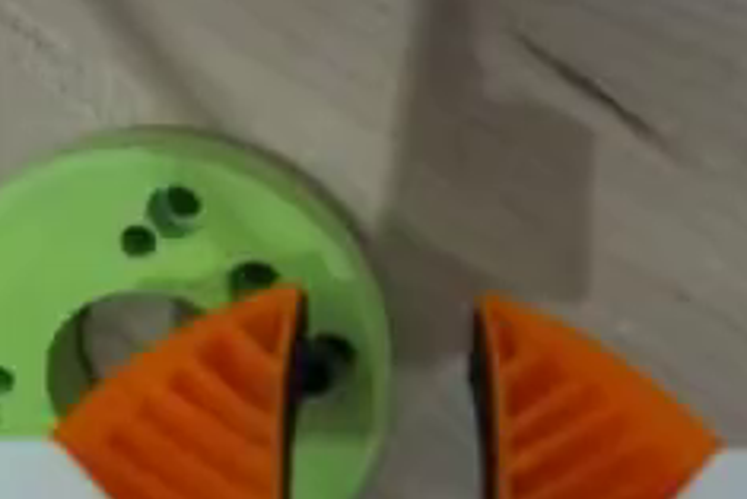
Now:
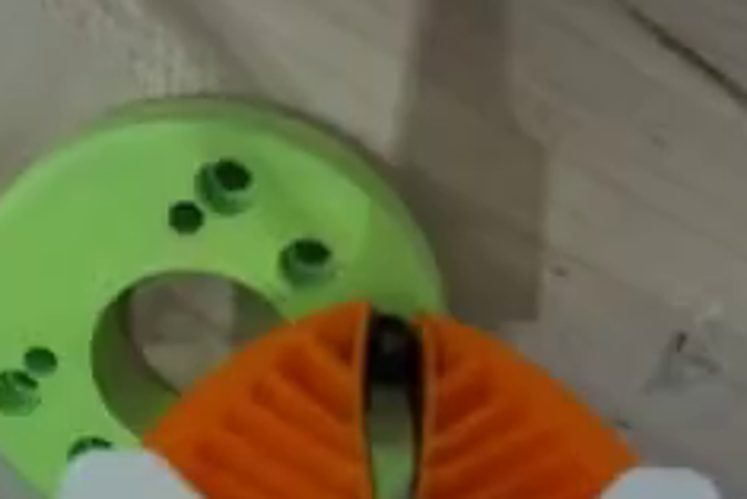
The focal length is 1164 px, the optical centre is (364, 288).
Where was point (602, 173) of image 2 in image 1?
[510, 198]
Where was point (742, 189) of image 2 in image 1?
[642, 212]
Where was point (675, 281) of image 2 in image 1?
[583, 301]
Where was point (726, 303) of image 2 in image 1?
[632, 321]
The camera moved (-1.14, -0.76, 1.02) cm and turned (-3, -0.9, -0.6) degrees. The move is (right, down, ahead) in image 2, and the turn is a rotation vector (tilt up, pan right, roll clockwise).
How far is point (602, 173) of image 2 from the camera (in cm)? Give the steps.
In image 1: (510, 198)
Lens distortion: small
Corrected for the turn = (510, 198) rotated by (3, 0.9, 0.6) degrees = (531, 138)
Disparity in x = 531 - 602 = -71 px
Pixels from centre = 531 - 364 = 167 px
Depth = (focal length × move right - pixels from centre × move ahead) / disparity = (1164 × (-1.14) - 167 × 1.02) / (-71) = (-1326.96 - 170.34) / (-71) = -1497.3 / (-71) = 21.1 cm
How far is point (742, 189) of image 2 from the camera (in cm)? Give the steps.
In image 1: (642, 212)
Lens distortion: small
Corrected for the turn = (642, 212) rotated by (3, 0.9, 0.6) degrees = (664, 153)
Disparity in x = 664 - 742 = -78 px
Pixels from centre = 664 - 364 = 300 px
Depth = (focal length × move right - pixels from centre × move ahead) / disparity = (1164 × (-1.14) - 300 × 1.02) / (-78) = (-1326.96 - 306) / (-78) = -1632.96 / (-78) = 20.9 cm
